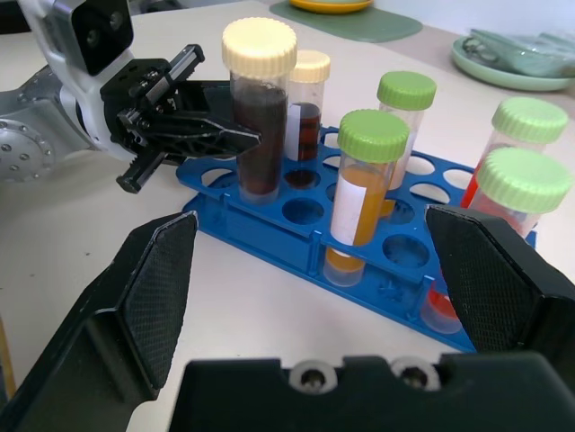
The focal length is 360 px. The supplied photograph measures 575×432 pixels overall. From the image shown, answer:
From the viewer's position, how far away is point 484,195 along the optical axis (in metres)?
0.159

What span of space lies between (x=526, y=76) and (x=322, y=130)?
34.2 cm

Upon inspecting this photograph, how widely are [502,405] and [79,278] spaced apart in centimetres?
26.0

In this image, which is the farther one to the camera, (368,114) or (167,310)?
(368,114)

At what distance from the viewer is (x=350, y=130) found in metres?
0.169

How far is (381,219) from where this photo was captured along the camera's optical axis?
0.791 ft

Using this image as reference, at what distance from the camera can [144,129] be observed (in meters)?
0.205

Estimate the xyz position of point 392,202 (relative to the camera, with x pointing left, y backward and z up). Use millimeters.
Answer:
(-74, -247, 9)

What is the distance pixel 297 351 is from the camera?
0.688ft

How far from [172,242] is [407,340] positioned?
0.183m

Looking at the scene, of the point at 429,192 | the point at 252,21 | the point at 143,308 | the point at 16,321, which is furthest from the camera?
the point at 429,192

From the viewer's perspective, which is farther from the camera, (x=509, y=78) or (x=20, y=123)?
(x=509, y=78)

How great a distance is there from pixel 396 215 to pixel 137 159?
0.566 ft

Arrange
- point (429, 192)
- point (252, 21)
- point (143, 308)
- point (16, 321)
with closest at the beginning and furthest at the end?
1. point (143, 308)
2. point (252, 21)
3. point (16, 321)
4. point (429, 192)

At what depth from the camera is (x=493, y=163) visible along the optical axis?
15.3 cm

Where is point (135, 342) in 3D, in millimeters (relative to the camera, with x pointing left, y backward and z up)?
(27, -63, -23)

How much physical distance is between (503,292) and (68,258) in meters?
0.270

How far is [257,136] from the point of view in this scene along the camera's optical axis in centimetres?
18.6

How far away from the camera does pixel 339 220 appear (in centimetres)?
20.4

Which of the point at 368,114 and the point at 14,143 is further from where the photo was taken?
the point at 14,143

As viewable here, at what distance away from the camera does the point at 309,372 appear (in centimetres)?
4.9

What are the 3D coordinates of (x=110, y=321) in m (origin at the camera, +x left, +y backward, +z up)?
(0.030, -0.059, -0.018)

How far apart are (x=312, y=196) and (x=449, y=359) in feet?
0.655
